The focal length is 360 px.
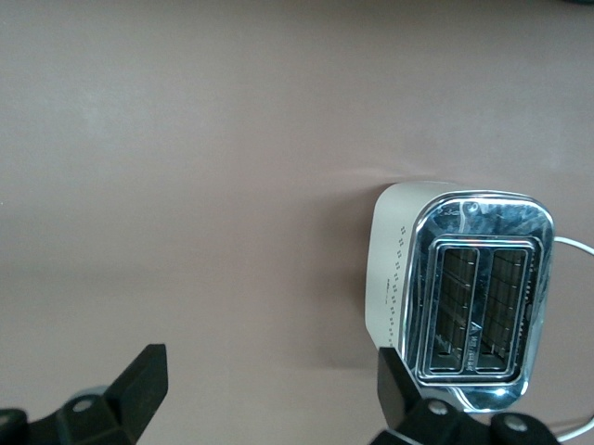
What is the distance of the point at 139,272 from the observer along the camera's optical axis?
1.731 ft

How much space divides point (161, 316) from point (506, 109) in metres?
0.594

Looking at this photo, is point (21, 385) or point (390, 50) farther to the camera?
point (21, 385)

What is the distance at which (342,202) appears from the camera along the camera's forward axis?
527mm

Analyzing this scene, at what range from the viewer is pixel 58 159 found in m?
0.493

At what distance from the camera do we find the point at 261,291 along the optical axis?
54.4cm

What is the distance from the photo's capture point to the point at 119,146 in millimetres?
495

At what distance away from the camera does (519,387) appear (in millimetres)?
396

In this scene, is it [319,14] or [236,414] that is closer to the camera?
[319,14]

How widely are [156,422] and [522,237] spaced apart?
588 millimetres

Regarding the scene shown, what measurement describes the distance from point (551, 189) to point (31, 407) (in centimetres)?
87.1

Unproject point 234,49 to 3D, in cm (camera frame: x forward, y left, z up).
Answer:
(48.2, 8.8, 23.6)

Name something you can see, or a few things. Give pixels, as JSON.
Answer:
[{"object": "white cord", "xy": [574, 245]}]

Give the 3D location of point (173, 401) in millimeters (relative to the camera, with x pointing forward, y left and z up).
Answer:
(568, 201, -284)

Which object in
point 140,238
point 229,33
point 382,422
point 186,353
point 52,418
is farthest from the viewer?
point 382,422

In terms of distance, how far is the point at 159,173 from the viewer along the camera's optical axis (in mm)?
505

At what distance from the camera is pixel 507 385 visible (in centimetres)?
39.4

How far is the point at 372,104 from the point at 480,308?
301mm
